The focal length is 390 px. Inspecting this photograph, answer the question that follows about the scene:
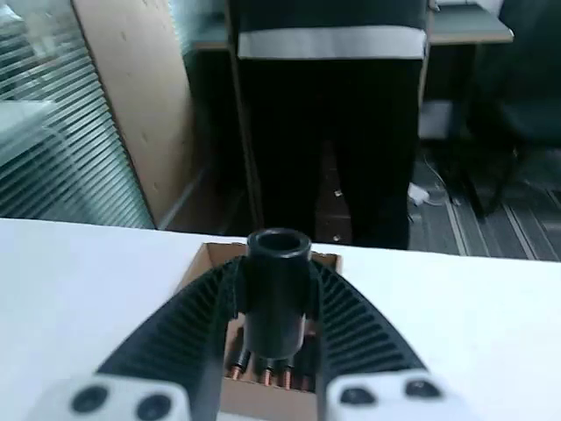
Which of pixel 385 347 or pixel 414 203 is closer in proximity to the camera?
pixel 385 347

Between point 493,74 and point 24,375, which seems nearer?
point 24,375

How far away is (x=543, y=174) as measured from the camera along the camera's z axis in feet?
5.477

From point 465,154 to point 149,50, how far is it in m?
1.466

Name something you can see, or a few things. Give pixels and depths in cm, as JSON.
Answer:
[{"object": "black sleeve", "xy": [279, 307], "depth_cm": 13.6}]

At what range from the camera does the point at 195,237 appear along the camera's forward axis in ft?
1.723

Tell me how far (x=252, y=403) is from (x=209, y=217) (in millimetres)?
1413

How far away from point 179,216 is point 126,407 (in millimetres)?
1427

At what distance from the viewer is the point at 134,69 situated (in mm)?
1150

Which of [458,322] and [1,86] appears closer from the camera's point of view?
[458,322]

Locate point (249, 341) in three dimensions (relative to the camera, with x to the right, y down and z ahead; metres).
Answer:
(-0.015, 0.049, 0.148)

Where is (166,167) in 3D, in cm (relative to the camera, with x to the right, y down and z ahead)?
(-41.8, -14.9, 134.9)

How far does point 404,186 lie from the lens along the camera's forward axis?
0.902 metres

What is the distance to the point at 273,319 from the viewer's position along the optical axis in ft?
0.453

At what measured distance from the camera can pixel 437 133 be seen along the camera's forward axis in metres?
1.907

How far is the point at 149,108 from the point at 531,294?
1.145m

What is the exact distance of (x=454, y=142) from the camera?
1.885 m

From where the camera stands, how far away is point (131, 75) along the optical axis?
1.140m
